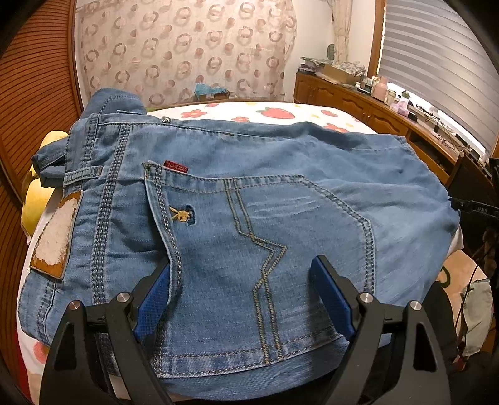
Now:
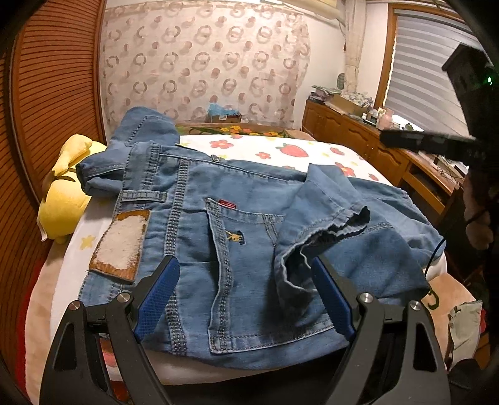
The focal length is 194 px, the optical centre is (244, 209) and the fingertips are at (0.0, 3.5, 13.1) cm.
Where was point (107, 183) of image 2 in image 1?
[58, 170]
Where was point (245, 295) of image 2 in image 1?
[192, 298]
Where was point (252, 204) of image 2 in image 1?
[212, 168]
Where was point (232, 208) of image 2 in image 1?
[182, 172]
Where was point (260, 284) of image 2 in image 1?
[214, 281]
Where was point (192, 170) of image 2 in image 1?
[133, 134]
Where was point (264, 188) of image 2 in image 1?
[231, 148]
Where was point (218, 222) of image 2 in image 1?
[160, 196]
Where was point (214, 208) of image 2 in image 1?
[155, 175]
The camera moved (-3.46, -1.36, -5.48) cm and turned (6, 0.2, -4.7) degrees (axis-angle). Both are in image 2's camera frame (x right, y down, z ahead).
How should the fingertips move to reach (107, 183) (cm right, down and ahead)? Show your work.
In image 1: (58, 170)
Lens distortion: too large to triangulate
Depth by eye ≈ 19.9 cm
Right of the camera ≈ -17.3 cm
Down from the camera ≈ -3.4 cm
Offset = (right, down, depth) - fingertips = (-17.3, -3.4, 19.9) - (0.0, 3.5, 13.1) = (-17.3, -6.9, 6.8) cm
If I closed now, would that point be between the fingertips? no
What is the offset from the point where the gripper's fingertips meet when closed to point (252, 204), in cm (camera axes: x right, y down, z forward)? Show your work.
In image 1: (212, 168)
Lens distortion: small
Without the rotation = (212, 168) rotated by (-6, -0.2, 4.7) degrees = (214, 186)
Shift in x = 214 - 252 = -38 px
Pixels from centre = 214 - 244 = -30 px
Depth = (focal length · move right - pixels from centre · move ahead) / shift = (194 · (-3.46) - (-30) · (-5.48)) / (-38) = (-671.24 - 164.4) / (-38) = -835.64 / (-38) = 22.0 cm
Right of the camera = (x - centre x) · depth / focal length = (252 - 244) · 22.0 / 194 = 0.9 cm
Down from the camera = (y - centre y) · depth / focal length = (204 - 209) · 22.0 / 194 = -0.6 cm
Offset = (right, down, depth) - fingertips = (0.9, -0.6, 22.0) - (0.0, 3.5, 13.1) = (0.9, -4.1, 8.9) cm
If I closed now, would that point be between the fingertips? no
